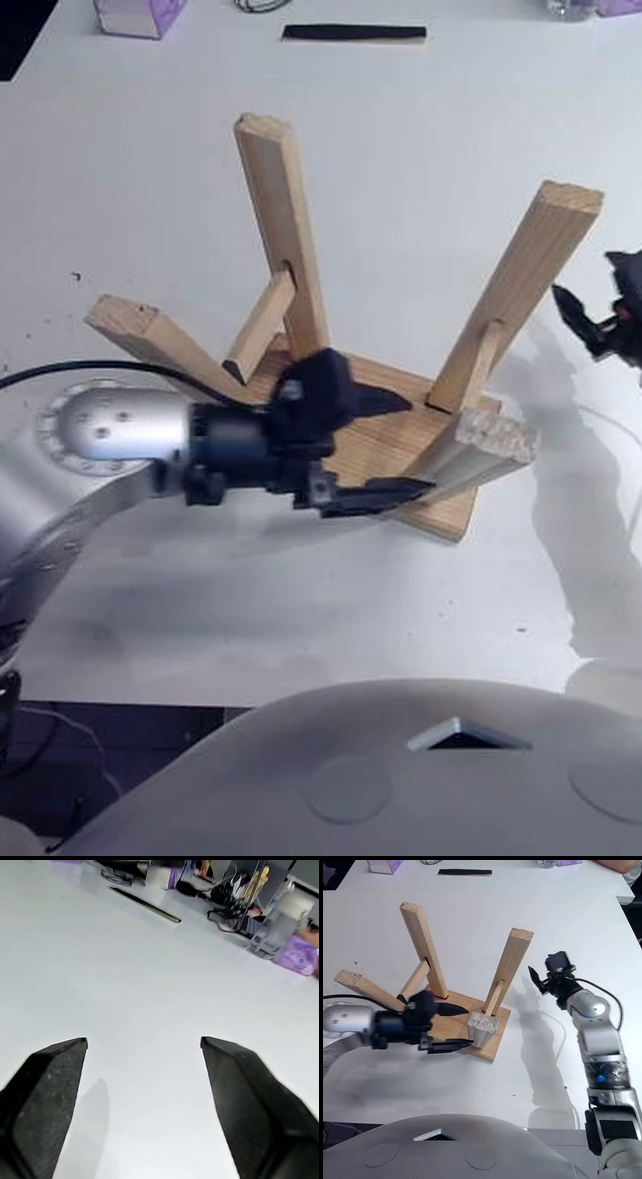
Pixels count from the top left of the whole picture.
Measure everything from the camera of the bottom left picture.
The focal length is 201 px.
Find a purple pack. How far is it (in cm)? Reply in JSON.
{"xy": [298, 953], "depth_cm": 58.4}
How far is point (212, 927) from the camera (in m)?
0.637
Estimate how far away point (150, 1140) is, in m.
0.147
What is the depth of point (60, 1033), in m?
0.185
